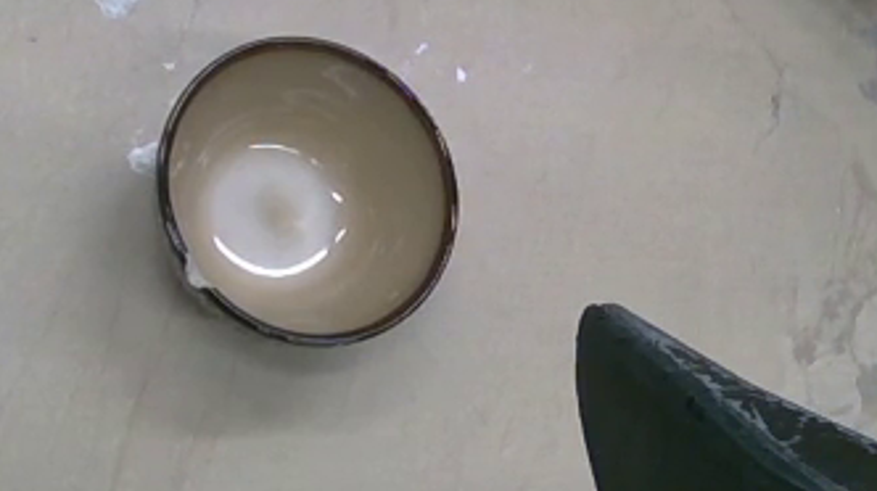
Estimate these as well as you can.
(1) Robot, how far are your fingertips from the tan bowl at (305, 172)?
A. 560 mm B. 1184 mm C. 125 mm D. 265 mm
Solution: D.
